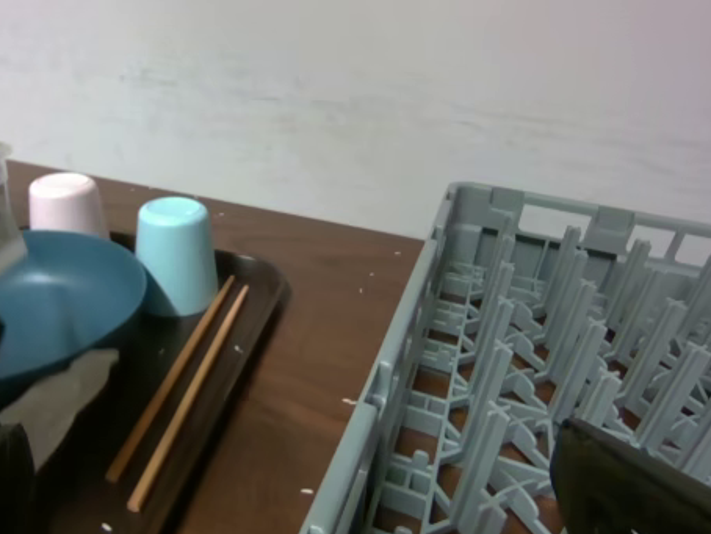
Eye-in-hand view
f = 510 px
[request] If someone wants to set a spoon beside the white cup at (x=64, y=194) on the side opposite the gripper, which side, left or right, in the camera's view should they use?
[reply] Left
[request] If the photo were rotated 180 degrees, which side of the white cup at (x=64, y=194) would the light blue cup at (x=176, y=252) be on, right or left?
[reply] Left
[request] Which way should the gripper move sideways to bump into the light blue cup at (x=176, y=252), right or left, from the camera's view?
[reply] Left
